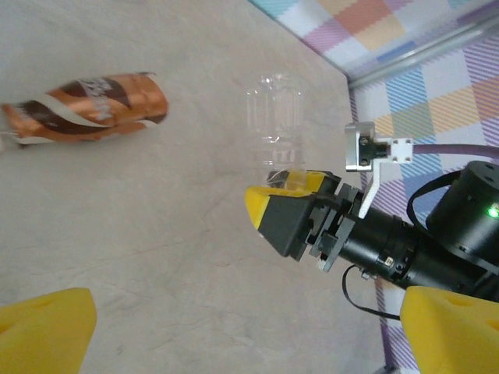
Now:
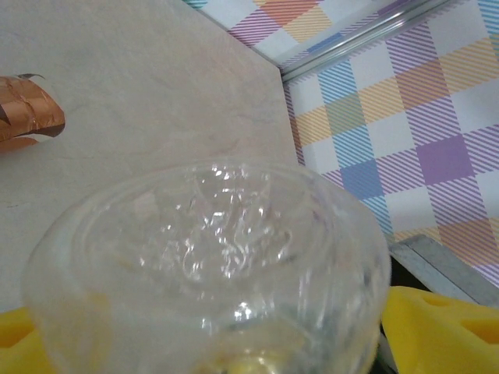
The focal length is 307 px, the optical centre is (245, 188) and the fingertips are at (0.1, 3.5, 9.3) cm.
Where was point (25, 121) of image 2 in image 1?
[142, 109]
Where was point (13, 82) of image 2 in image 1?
[136, 77]
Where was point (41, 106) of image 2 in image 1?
[154, 97]
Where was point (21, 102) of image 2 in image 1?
[141, 94]
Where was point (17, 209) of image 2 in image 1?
[125, 182]
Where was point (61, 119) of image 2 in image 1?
[165, 109]
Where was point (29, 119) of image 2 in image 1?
[145, 107]
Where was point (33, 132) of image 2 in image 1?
[146, 118]
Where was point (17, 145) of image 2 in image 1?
[132, 128]
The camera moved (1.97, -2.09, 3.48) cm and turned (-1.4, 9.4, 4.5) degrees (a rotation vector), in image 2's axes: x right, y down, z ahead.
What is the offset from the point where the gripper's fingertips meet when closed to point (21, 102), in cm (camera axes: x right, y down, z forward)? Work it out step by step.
Match in image 1: (141, 94)
Lens distortion: small
Corrected for the turn = (141, 94) rotated by (1.4, -9.4, -4.5) degrees = (72, 89)
Disparity in x = 72 - 21 = 51 px
Pixels from centre = 72 - 245 = -173 px
Depth = (focal length · move right - pixels from centre · move ahead) / disparity = (307 · 1.97 - (-173) · 3.48) / 51 = (604.79 - (-602.04)) / 51 = 1206.83 / 51 = 23.7 cm
Right of the camera ≈ -17.5 cm
Down from the camera ≈ -6.7 cm
Offset = (right, down, depth) - fingertips = (-17.5, -6.7, 23.7) - (0.1, 3.5, 9.3) = (-17.6, -10.2, 14.4) cm
If I closed now, would that point be between the fingertips? no
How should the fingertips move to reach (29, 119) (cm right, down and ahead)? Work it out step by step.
Match in image 1: (145, 107)
Lens distortion: small
Corrected for the turn = (145, 107) rotated by (1.4, -9.4, -4.5) degrees = (78, 103)
Disparity in x = 78 - 29 = 49 px
Pixels from centre = 78 - 245 = -167 px
Depth = (focal length · move right - pixels from centre · move ahead) / disparity = (307 · 1.97 - (-167) · 3.48) / 49 = (604.79 - (-581.16)) / 49 = 1185.95 / 49 = 24.2 cm
Right of the camera ≈ -17.2 cm
Down from the camera ≈ -5.5 cm
Offset = (right, down, depth) - fingertips = (-17.2, -5.5, 24.2) - (0.1, 3.5, 9.3) = (-17.3, -9.0, 14.9) cm
If I closed now, would that point be between the fingertips? no
